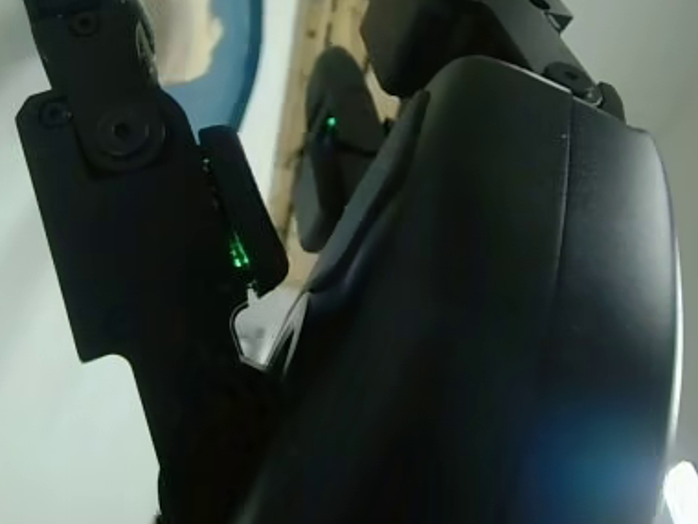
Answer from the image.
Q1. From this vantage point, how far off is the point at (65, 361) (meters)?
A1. 0.23 meters

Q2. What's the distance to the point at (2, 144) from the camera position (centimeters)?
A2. 14 centimeters

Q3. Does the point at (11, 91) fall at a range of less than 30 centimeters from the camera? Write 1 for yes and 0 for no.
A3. 1

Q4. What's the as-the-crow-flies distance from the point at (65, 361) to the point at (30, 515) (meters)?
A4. 0.07 meters

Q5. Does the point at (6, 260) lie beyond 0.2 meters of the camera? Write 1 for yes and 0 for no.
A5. 0

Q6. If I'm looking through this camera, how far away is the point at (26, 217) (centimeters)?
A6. 17 centimeters

